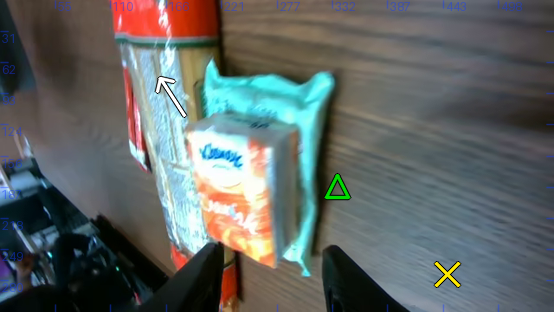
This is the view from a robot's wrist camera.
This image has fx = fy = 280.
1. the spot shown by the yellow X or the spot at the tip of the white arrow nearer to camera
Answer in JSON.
{"result": "spot shown by the yellow X"}
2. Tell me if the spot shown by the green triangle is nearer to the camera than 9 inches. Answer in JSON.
{"result": true}
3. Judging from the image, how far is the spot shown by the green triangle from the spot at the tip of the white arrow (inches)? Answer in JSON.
{"result_in": 4.8}
